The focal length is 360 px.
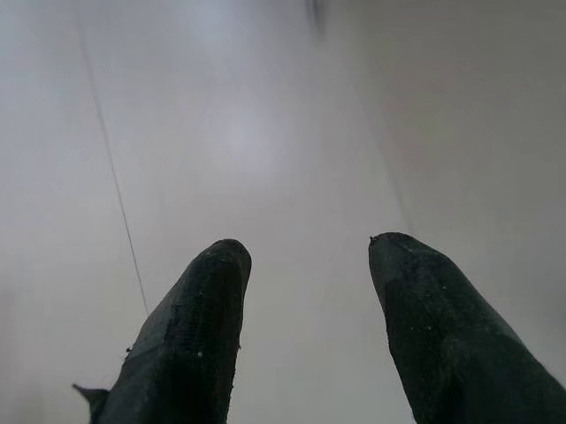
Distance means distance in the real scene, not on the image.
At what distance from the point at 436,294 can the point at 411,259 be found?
0.012 m

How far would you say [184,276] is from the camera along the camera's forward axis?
79 mm

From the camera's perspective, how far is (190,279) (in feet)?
0.250

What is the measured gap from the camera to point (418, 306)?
6.9cm

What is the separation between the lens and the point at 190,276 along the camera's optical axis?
7.8 centimetres

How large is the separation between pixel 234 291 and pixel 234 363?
17mm

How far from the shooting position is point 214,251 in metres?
0.089

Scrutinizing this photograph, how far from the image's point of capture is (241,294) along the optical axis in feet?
0.295

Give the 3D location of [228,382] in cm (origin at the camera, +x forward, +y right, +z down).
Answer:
(7.6, -1.2, 3.6)

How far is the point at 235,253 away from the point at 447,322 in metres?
0.051

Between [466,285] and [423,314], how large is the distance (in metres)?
0.010

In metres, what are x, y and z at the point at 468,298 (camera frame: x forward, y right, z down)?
(0.065, 0.033, 0.016)

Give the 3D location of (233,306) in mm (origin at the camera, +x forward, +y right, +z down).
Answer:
(80, -12, 21)

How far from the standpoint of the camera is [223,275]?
79mm

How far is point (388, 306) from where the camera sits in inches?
3.29

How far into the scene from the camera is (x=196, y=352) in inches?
2.43

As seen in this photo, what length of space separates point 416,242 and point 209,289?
5.0 cm
